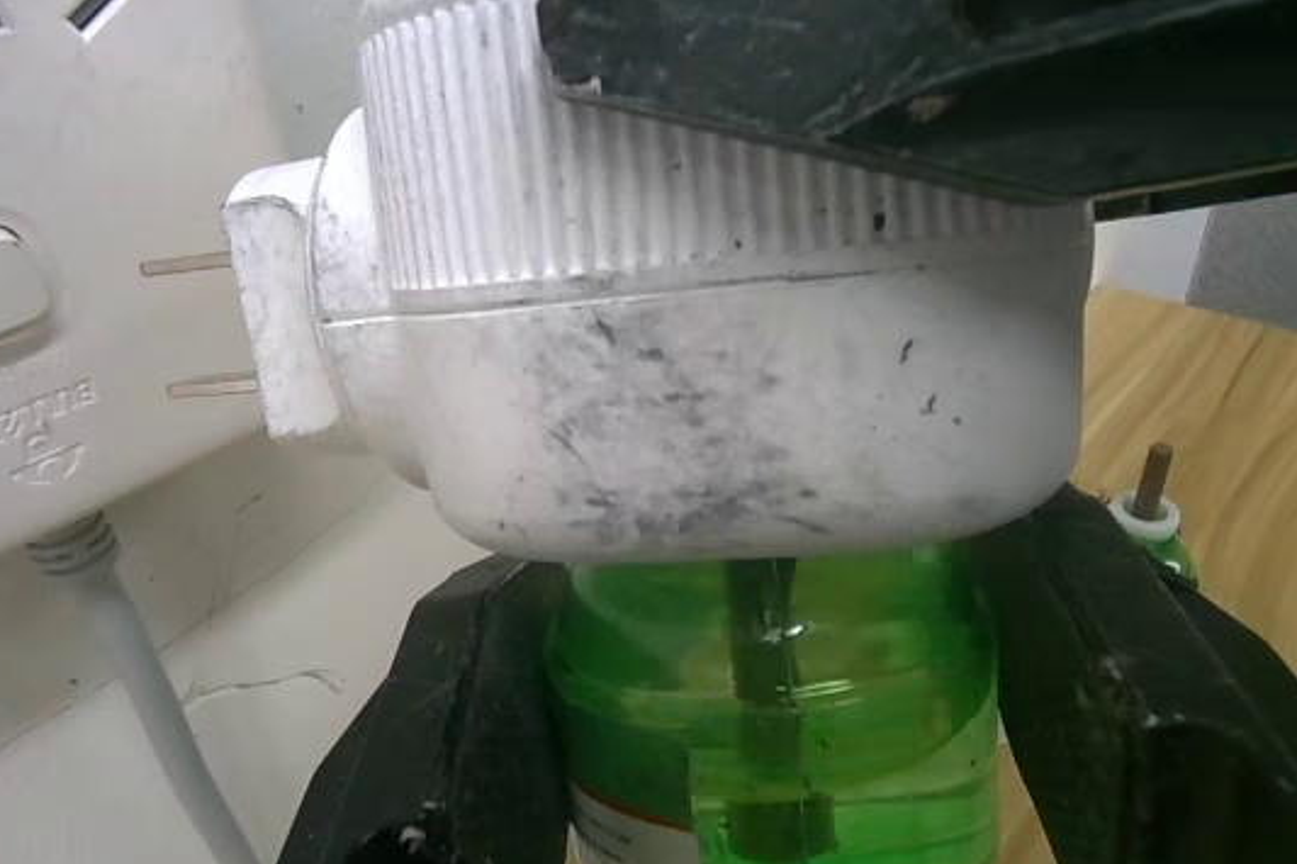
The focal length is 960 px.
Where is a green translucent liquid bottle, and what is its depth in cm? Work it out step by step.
Location: (779, 726)
Endpoints: (570, 769), (993, 747)
Span in pixels = sqrt((993 - 570)**2 + (769 - 747)**2) = 424 px
Real span ~ 3.7 cm
Distance = focal length * real span / span in pixels = 960 * 3.7 / 424 = 8.4 cm
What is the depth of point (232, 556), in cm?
17.5
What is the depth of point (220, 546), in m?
0.17
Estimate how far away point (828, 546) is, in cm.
6.2
